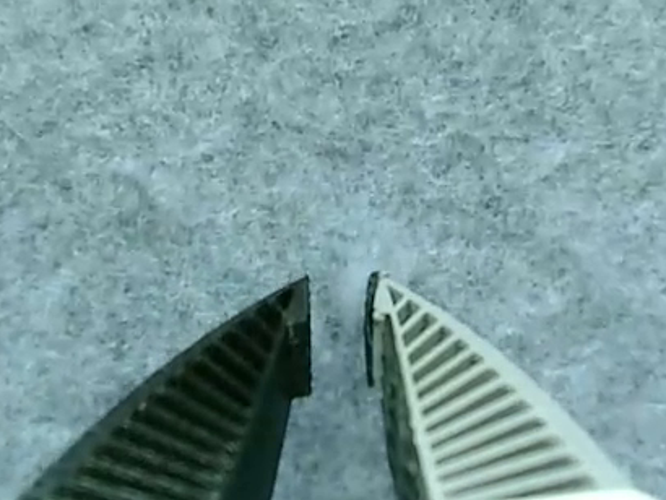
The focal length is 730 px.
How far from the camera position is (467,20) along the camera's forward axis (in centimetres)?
13.0

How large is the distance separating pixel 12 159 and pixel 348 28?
6.6 cm

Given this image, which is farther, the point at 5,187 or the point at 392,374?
the point at 5,187

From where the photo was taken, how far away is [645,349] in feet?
0.416

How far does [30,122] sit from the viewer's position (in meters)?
0.135

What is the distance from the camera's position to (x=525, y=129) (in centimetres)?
12.9

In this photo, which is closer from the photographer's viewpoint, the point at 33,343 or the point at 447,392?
the point at 447,392

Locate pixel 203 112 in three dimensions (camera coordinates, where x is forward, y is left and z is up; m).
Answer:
(0.133, 0.024, 0.025)

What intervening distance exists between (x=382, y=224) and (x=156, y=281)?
4.2 centimetres

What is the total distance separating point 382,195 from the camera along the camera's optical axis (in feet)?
0.429

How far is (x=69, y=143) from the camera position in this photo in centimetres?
13.5

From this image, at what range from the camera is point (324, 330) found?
5.17 inches

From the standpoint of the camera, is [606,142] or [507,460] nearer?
[507,460]

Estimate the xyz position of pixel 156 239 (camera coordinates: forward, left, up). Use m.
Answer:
(0.133, 0.032, 0.002)

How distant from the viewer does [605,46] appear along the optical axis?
0.420 feet

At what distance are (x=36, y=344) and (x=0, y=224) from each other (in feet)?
0.075

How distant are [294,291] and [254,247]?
0.046 feet

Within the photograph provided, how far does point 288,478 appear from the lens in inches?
5.17

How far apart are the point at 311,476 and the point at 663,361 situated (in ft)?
0.210

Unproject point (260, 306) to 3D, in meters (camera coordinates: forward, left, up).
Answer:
(0.120, 0.012, -0.009)

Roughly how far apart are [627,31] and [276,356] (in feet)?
0.275
